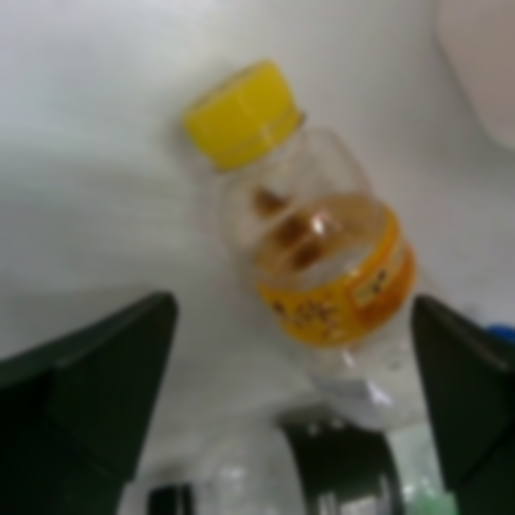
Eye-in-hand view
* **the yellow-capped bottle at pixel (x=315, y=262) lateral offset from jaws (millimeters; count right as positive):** 8
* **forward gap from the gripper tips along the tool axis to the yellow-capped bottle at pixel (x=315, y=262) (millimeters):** 5
